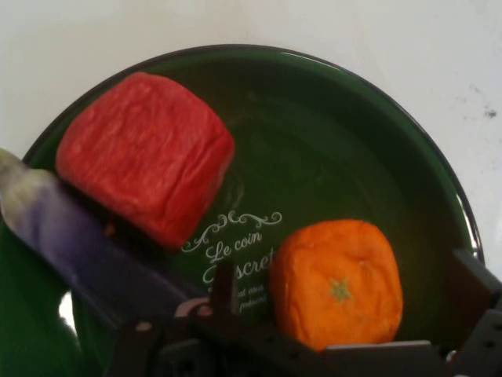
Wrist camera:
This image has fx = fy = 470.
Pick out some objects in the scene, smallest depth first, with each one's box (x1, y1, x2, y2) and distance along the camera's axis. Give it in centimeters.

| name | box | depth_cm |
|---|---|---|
| orange toy fruit | [271, 220, 403, 350] | 18.8 |
| purple toy eggplant | [0, 148, 206, 329] | 20.3 |
| green plate | [0, 46, 482, 377] | 24.4 |

